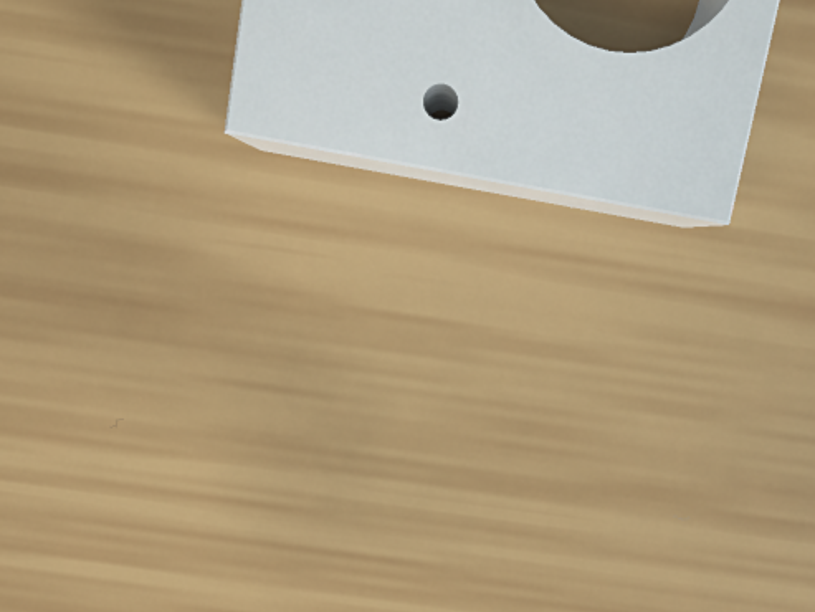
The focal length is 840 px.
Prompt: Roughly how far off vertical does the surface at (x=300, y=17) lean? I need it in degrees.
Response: 90 degrees

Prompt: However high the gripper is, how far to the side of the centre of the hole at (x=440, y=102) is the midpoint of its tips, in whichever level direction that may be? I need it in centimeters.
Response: 8.8 centimetres

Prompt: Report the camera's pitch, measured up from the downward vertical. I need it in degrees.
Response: 5 degrees

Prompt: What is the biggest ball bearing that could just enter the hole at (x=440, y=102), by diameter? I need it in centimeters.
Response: 0.6 centimetres

